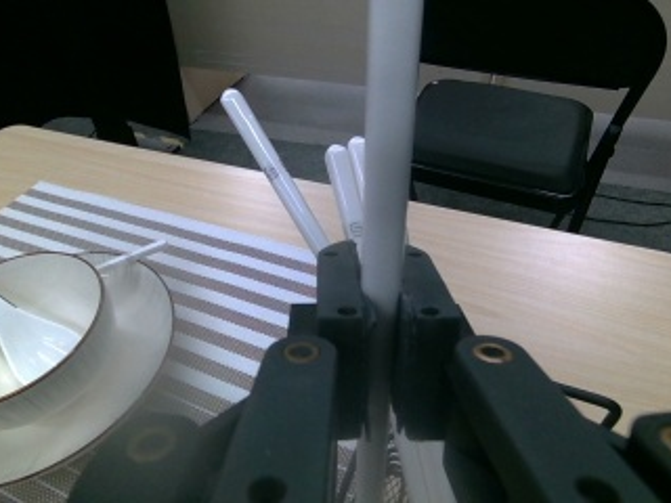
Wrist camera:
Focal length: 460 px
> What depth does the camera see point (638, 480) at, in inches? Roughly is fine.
2 in
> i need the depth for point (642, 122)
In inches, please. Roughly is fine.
55 in
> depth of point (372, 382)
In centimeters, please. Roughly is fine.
9 cm
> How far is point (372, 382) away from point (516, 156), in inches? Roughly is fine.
35 in
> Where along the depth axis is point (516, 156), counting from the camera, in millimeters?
893 mm
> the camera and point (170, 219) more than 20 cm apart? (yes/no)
yes
